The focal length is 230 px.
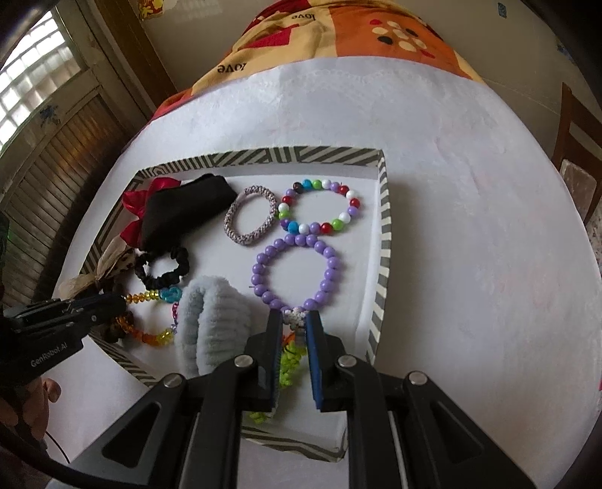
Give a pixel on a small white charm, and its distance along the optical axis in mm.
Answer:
(295, 318), 134 mm

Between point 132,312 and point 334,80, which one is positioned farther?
point 334,80

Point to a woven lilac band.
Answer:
(250, 214)

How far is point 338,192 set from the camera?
202mm

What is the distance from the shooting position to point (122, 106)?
0.43 m

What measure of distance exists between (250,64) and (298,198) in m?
0.29

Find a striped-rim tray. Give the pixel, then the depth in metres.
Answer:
[382,263], 0.136 metres

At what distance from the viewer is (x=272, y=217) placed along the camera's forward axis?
0.656 feet

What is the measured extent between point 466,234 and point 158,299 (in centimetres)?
28.6

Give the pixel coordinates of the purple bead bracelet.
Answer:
(297,271)

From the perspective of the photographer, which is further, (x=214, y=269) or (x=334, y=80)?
(x=334, y=80)

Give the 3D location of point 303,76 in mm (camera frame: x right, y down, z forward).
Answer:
(17, -243, 242)

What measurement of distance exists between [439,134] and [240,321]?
0.28 m

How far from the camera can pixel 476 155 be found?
0.602 ft

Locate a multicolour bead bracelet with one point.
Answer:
[324, 207]

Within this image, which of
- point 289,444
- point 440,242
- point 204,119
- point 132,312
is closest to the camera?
point 289,444

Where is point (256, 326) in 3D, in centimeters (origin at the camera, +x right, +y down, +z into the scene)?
(-2.5, 5.0, 16.1)

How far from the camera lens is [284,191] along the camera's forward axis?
0.713 ft

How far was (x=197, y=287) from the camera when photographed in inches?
5.28

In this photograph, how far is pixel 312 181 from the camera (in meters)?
0.21

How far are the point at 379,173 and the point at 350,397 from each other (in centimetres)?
17.4

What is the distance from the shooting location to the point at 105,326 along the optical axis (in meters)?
0.17

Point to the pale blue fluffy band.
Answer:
[215, 320]
